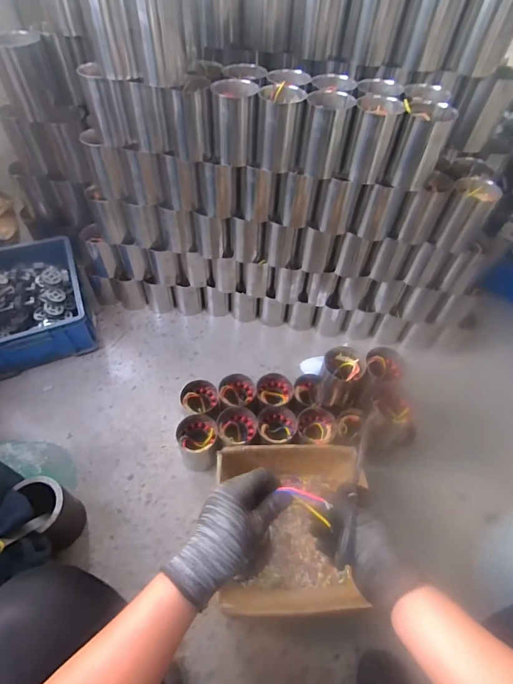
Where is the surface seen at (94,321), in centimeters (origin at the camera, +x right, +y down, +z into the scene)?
(-50.4, -6.3, 113.2)

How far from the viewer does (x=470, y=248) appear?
0.844 metres

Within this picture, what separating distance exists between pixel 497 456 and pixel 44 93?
1.496m

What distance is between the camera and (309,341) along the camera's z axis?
1177mm

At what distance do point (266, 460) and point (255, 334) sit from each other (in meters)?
0.486

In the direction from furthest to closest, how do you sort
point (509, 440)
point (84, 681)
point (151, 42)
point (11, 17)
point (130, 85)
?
point (11, 17) → point (509, 440) → point (130, 85) → point (151, 42) → point (84, 681)

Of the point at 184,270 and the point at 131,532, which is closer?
the point at 131,532

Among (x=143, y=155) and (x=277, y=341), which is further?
(x=277, y=341)

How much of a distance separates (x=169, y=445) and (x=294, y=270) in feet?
1.856

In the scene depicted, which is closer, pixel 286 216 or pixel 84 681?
pixel 84 681

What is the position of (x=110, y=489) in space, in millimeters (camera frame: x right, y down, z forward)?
(-337, 341, 842)

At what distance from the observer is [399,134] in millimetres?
683

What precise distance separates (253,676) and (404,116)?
1055 millimetres

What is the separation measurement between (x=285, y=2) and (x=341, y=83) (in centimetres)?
26.3

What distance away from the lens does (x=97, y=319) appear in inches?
44.75

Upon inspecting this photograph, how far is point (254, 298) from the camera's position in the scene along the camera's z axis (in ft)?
3.617

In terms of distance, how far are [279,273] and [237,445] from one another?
1.557 feet

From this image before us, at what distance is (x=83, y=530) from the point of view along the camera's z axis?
791mm

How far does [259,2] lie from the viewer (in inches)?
32.26

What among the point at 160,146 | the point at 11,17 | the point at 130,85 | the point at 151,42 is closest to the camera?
the point at 151,42

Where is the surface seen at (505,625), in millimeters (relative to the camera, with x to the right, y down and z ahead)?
(313, 355, 457)

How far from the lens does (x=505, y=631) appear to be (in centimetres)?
45.5

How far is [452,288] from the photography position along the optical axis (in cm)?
96.7
